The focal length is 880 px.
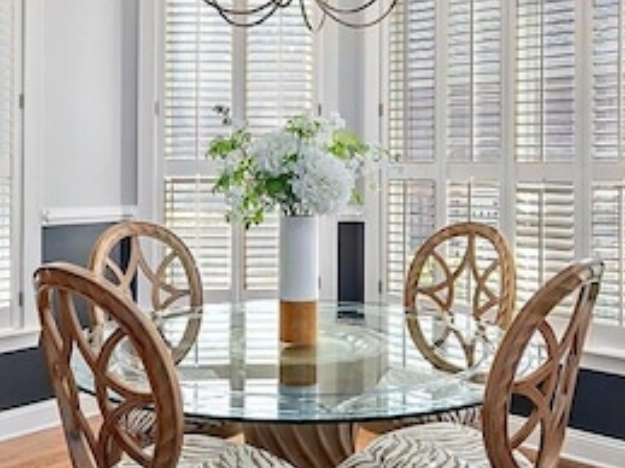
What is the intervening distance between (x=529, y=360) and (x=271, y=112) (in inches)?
87.8

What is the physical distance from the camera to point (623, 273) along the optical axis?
11.5 ft

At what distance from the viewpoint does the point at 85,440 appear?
2.03 meters

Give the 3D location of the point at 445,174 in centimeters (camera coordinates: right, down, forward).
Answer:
(61, -28, 404)

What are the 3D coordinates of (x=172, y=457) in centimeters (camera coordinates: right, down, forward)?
(-29, 46, 183)

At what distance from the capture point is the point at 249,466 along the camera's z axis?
2172 millimetres

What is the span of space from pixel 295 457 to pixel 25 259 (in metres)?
1.99

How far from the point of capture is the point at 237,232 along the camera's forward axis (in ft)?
14.2

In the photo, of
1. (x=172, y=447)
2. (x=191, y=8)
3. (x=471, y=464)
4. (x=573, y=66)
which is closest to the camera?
(x=172, y=447)

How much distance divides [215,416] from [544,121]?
7.50 feet

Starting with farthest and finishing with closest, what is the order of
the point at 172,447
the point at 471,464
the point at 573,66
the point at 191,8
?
the point at 191,8 > the point at 573,66 > the point at 471,464 > the point at 172,447

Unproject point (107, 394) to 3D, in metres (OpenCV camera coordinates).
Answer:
(-0.46, 0.35, 1.97)

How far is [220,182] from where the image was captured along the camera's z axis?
2515 millimetres

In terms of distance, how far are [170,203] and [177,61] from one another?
2.32ft

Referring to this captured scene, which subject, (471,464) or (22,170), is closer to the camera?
(471,464)

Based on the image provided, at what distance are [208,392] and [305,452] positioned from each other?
0.56 m

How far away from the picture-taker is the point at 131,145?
4.36 m

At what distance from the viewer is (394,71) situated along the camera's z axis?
4200 mm

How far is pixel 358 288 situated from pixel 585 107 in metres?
1.47

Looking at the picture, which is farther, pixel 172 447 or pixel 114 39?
pixel 114 39

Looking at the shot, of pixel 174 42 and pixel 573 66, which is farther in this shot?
pixel 174 42

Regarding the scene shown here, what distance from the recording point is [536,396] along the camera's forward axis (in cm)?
211

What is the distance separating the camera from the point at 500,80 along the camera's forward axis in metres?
3.80
